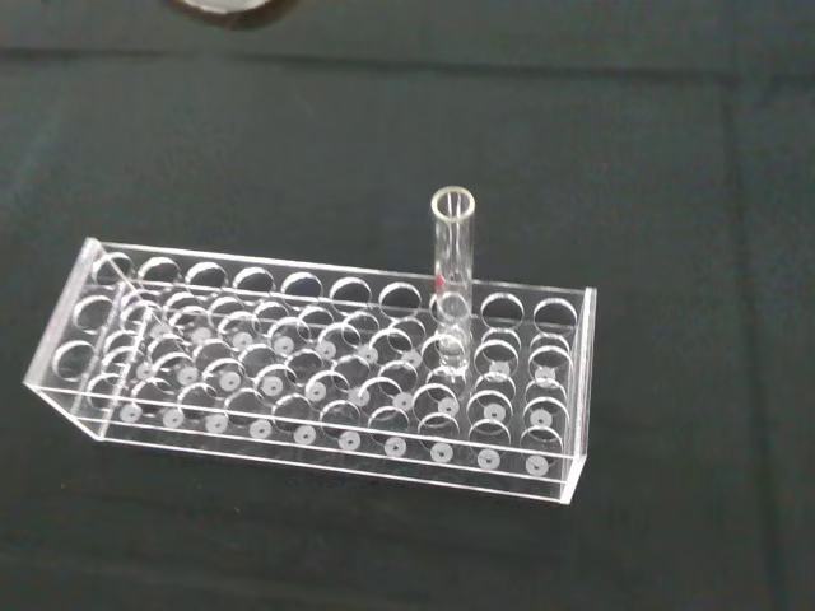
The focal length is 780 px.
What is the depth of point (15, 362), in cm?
44.7
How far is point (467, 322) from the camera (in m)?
0.373
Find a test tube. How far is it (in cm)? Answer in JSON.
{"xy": [453, 203], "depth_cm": 30.5}
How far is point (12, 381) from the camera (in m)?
0.441
